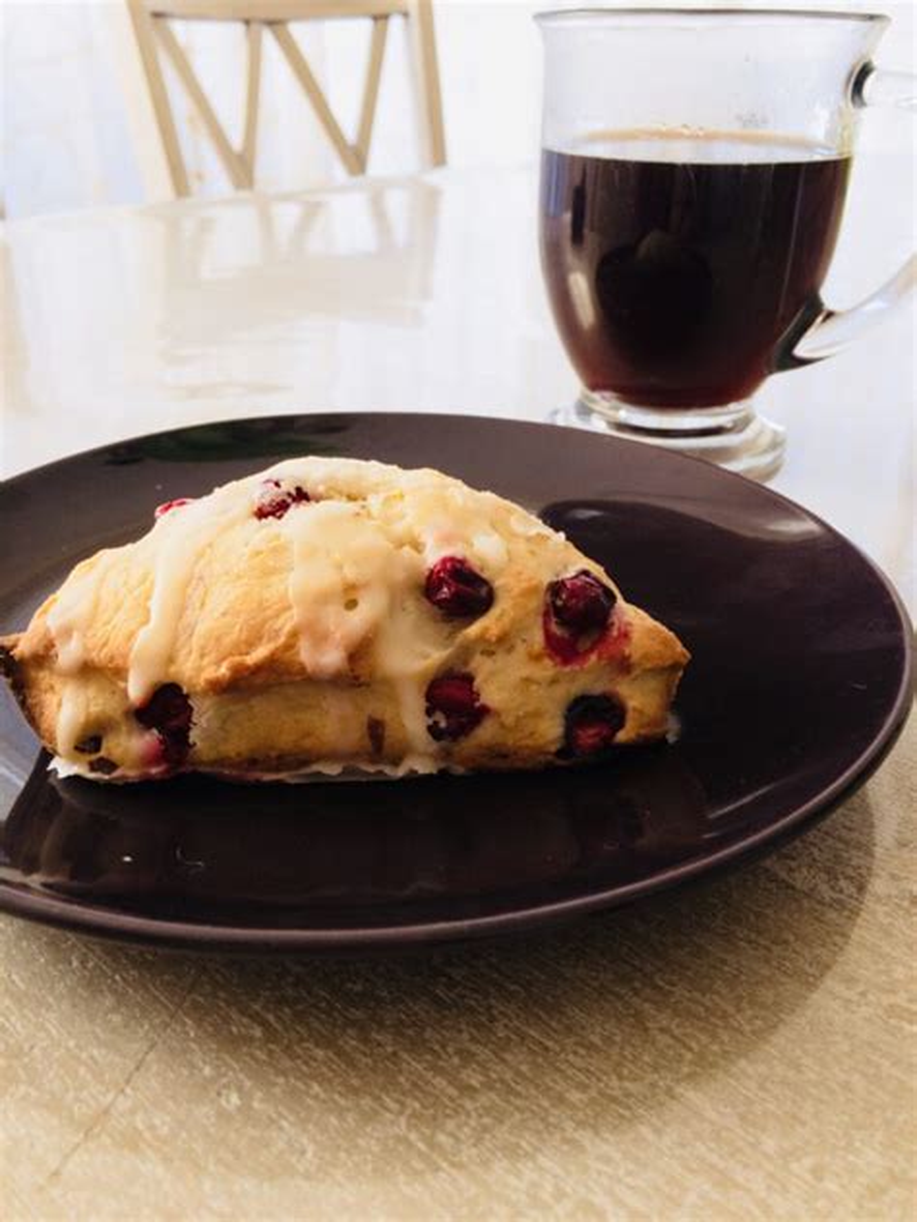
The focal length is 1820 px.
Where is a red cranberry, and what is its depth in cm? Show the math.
Position in the image: (577, 615)
Opposite edges: (562, 662), (591, 573)
Size in pixels = sqrt((591 - 562)**2 + (662 - 573)**2) = 94 px
Real size ~ 1.6 cm
Depth = focal length * real size / size in pixels = 1820 * 1.6 / 94 = 31.0 cm
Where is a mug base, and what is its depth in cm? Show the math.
Position in the image: (687, 432)
Opposite edges: (552, 412), (784, 449)
Size in pixels = sqrt((784 - 552)**2 + (449 - 412)**2) = 235 px
Real size ~ 5.7 cm
Depth = focal length * real size / size in pixels = 1820 * 5.7 / 235 = 44.1 cm
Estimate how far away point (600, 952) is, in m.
0.27
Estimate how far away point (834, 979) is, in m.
0.27
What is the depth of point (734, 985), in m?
0.27
